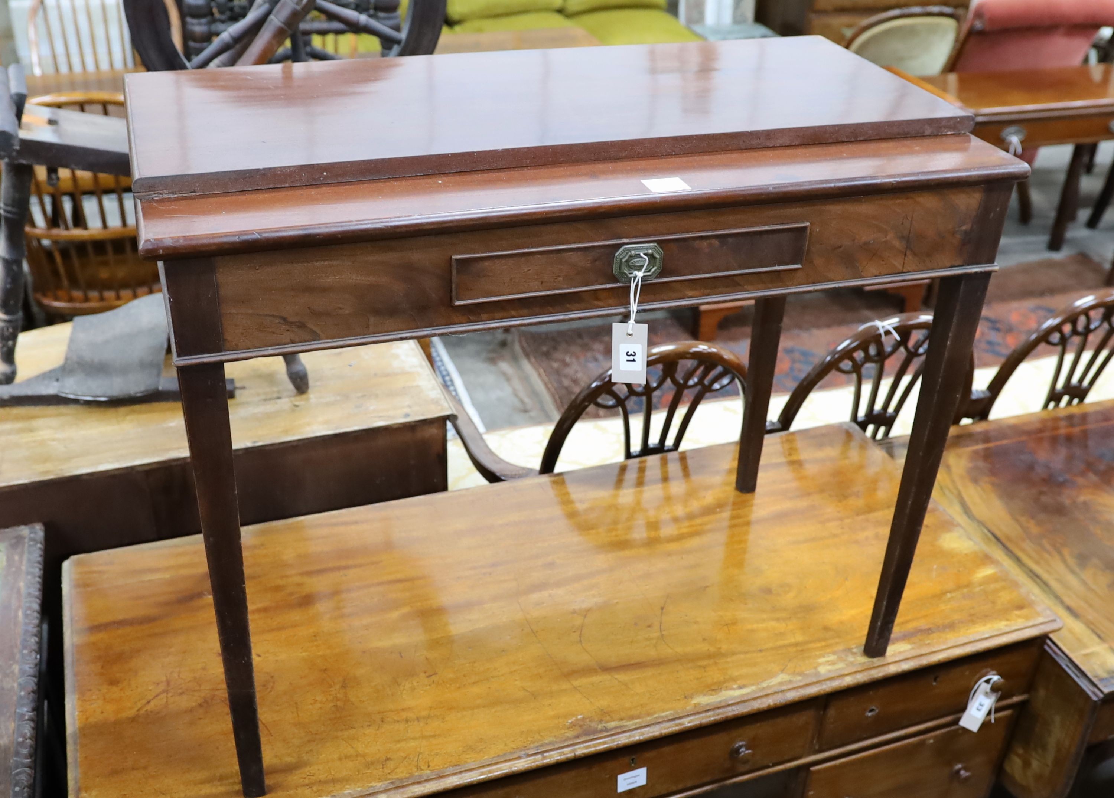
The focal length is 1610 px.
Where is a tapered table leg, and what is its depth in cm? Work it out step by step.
Location: (927, 440)
Edges: (873, 653), (967, 276)
Size in the image = √((967 - 873)² + (653 - 276)²) = 389 px
Real size ≈ 46.1 cm
Depth = focal length × real size / size in the image = 1610 × 46.1 / 389 = 190.8 cm
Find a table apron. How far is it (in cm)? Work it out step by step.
Location: (569, 271)
Edges: (175, 311), (1004, 217)
Size in the image = √((1004 - 175)² + (311 - 217)²) = 834 px
Real size ≈ 86.0 cm
Depth = focal length × real size / size in the image = 1610 × 86.0 / 834 = 166.0 cm
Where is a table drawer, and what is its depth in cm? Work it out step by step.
Location: (603, 259)
Edges: (452, 280), (807, 243)
Size in the image = √((807 - 452)² + (280 - 243)²) = 357 px
Real size ≈ 37.1 cm
Depth = focal length × real size / size in the image = 1610 × 37.1 / 357 = 167.3 cm
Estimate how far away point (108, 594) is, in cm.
211.3
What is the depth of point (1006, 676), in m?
2.19
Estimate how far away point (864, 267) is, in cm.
176.1
